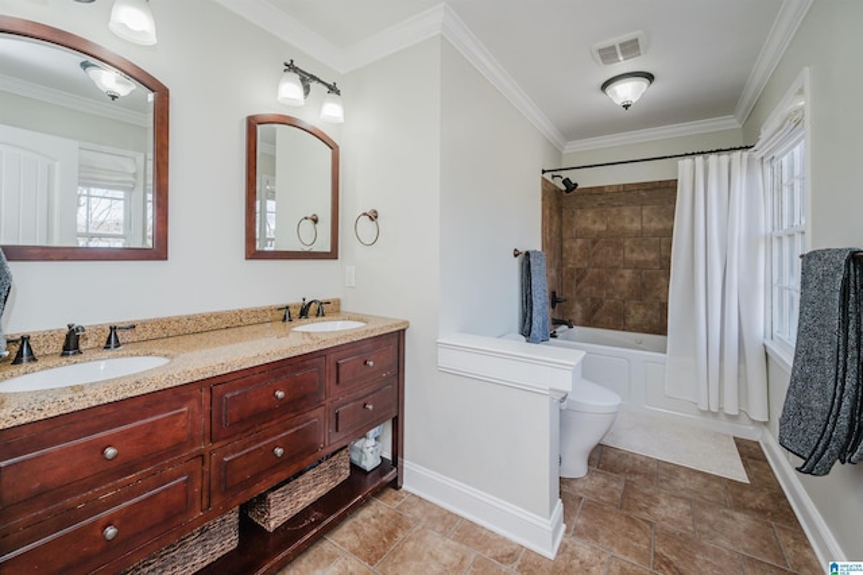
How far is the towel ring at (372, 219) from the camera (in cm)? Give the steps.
Edge pixels: (368, 210), (368, 247)
Actual size ≈ 21.1 cm
Size in the image = 247 − 210 = 37 px
Focal length ≈ 370 px
Depth = focal length × actual size ÷ size in the image = 370 × 21.1 ÷ 37 = 211.0 cm
